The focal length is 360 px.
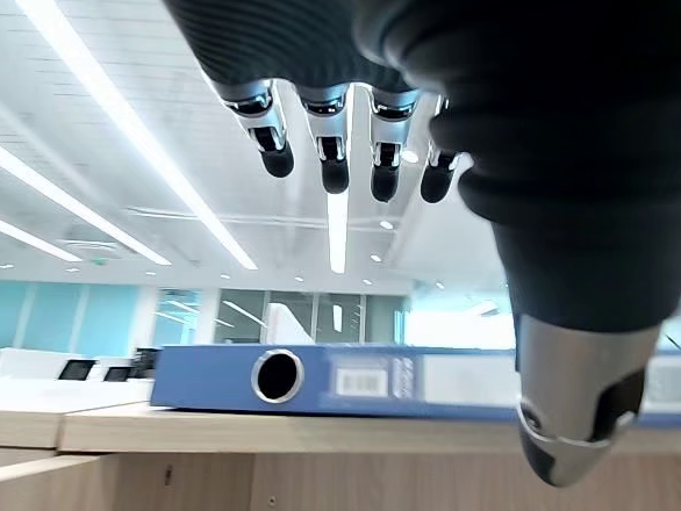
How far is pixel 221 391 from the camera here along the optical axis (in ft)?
0.670

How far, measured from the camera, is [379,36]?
6.3cm

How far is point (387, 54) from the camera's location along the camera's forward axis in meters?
0.065

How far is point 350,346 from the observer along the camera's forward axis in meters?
0.181

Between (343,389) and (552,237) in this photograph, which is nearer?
(552,237)

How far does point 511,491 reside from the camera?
0.443 m

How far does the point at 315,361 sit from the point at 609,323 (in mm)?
157

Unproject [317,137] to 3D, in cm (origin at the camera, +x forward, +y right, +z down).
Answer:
(16.4, -1.0, -5.2)

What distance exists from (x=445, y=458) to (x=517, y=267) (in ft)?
1.602

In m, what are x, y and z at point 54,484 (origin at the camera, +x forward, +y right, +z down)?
(0.155, -0.123, 0.099)

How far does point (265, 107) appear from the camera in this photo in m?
0.123

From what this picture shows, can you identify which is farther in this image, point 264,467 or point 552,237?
point 264,467

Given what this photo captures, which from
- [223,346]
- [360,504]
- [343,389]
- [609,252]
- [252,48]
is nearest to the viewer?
[609,252]

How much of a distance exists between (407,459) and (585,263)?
0.488m

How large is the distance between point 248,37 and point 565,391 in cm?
9.5

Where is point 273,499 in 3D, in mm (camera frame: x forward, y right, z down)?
(449, -85, 313)

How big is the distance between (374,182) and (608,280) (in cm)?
13.5

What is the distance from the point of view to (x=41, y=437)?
0.182 meters

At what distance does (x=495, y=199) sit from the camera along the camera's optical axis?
0.202ft

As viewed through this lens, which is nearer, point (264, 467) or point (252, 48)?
point (252, 48)

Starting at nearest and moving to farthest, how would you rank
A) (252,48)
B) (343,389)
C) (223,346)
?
(252,48) < (343,389) < (223,346)

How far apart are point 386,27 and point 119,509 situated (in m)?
0.241

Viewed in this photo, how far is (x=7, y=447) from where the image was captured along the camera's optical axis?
181mm
